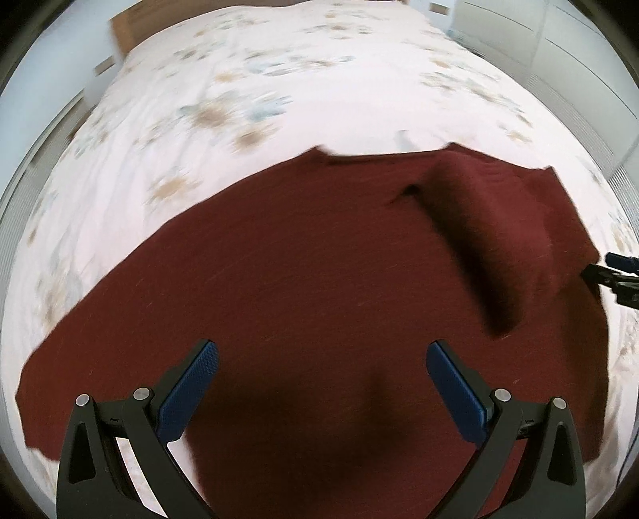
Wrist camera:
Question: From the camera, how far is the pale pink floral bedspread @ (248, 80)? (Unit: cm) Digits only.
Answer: 34.8

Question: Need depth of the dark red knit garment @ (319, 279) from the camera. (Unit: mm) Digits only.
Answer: 179

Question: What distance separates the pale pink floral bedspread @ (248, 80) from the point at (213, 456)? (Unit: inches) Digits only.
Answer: 21.4

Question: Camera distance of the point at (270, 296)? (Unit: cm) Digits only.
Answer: 17.4

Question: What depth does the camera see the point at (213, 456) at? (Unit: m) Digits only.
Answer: 0.125

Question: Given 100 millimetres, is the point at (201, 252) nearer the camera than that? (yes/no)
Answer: No.

